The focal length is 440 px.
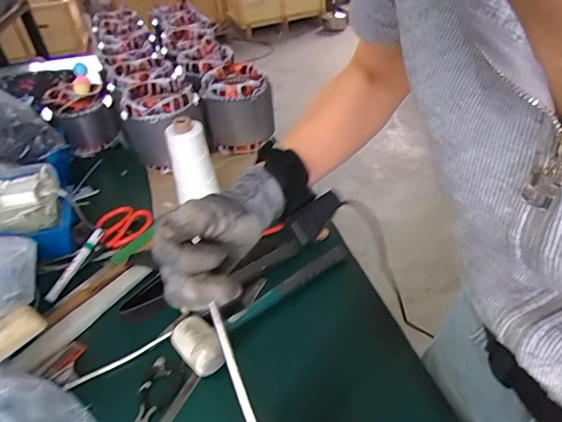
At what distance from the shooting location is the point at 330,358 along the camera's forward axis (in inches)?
21.68

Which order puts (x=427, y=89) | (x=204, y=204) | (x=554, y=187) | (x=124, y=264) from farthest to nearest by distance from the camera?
(x=124, y=264) → (x=204, y=204) → (x=427, y=89) → (x=554, y=187)

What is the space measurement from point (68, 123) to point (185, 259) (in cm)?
73.2

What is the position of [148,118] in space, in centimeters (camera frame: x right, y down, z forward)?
(-25.2, -17.7, 86.4)

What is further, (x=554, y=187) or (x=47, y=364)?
(x=47, y=364)

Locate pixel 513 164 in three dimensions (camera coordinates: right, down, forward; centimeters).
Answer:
(11.1, -2.2, 20.2)

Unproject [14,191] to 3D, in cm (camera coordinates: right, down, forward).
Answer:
(-40.4, -2.9, 70.1)

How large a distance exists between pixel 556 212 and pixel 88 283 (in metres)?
0.666

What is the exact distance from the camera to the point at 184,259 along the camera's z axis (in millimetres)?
310

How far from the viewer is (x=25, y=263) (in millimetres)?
593

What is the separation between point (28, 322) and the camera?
514 mm

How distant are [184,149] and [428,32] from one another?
1.892 ft

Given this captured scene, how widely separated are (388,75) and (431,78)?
20.8 cm

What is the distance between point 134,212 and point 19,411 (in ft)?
1.315

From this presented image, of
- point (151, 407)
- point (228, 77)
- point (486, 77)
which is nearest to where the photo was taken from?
point (486, 77)

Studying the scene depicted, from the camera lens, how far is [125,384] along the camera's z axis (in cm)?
57.8

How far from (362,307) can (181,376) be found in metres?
0.253

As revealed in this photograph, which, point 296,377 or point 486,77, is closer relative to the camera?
point 486,77

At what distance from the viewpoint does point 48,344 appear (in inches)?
23.79

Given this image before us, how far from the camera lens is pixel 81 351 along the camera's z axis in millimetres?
602

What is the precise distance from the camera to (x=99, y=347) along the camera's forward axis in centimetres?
60.3

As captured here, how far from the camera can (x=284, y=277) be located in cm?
65.6

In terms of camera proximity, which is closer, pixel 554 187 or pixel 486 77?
pixel 554 187
